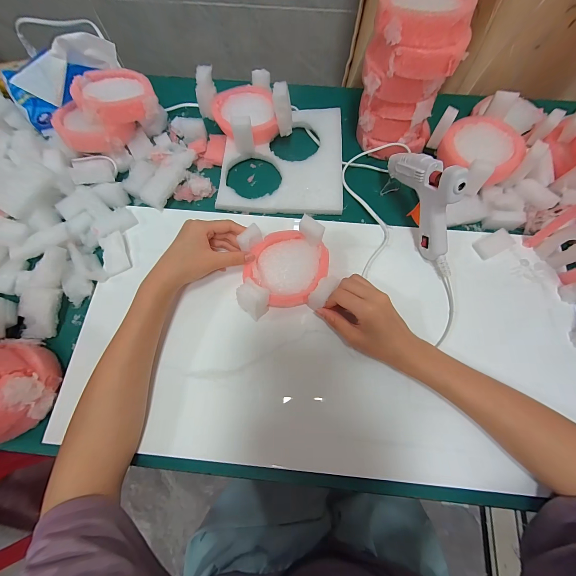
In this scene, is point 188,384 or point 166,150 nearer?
point 188,384

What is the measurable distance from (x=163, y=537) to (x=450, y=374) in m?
1.067

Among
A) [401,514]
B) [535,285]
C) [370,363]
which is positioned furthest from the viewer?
[401,514]

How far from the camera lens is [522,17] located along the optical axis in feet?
1.224

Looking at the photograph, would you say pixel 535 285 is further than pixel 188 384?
Yes

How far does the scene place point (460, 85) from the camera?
472mm

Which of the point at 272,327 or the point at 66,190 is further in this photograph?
the point at 66,190

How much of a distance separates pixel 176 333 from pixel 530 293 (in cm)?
43.8

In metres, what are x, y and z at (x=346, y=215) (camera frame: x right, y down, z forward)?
(0.083, -0.103, 0.383)

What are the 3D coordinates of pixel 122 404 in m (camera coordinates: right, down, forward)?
(-0.156, 0.110, 0.254)

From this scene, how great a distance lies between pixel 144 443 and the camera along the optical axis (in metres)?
0.286

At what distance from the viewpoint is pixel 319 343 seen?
313 millimetres

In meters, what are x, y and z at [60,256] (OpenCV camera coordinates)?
(-0.274, -0.038, 0.323)

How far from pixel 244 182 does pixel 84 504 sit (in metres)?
0.398

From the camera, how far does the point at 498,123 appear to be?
0.368m

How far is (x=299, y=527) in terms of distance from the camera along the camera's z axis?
355mm

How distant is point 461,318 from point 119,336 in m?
0.384

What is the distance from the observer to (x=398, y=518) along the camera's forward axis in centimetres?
38.0

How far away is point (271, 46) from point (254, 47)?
3.6 cm

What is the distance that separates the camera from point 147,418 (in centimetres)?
28.9

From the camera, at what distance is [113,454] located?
24.5cm

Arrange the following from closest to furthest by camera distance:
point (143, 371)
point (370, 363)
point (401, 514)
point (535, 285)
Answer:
1. point (143, 371)
2. point (370, 363)
3. point (535, 285)
4. point (401, 514)

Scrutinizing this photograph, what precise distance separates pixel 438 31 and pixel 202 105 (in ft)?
0.992
